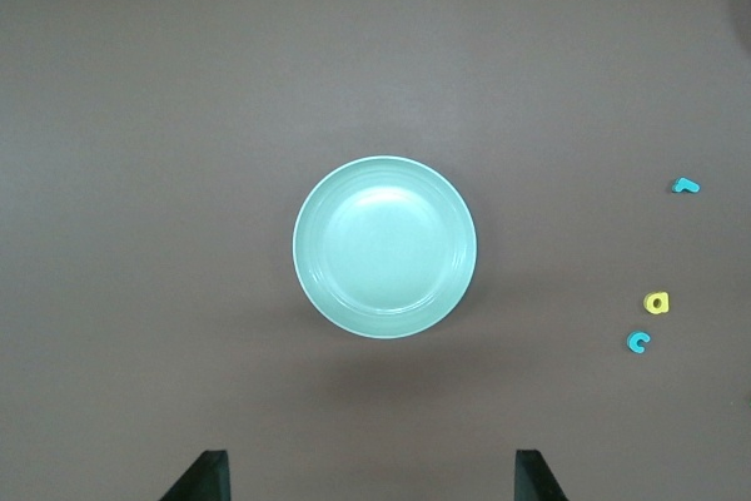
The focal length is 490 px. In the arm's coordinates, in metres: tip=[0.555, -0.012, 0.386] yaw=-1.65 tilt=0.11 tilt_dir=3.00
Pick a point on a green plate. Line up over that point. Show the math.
Green plate: at (384, 248)
Spot straight below the gripper: (397, 266)
Gap right in the picture ≈ -0.014 m
Gap up in the picture ≈ 0.021 m
Picture right, in the arm's axes = (cos(yaw), sin(yaw)) = (cos(-1.65), sin(-1.65)) = (-0.079, -0.997)
Picture up, in the arm's axes = (-sin(yaw), cos(yaw)) = (0.997, -0.079)
Move = gap right × picture right + gap up × picture up = -0.014 × (-0.079, -0.997) + 0.021 × (0.997, -0.079) = (0.022, 0.012) m
Goal = tip + move = (0.555, -0.012) + (0.022, 0.012) = (0.577, 0.000) m
Distance to move = √(0.022² + 0.012²) = 0.025 m
Lined up already (within 0.02 m)? 0.025 ≥ 0.02, so no
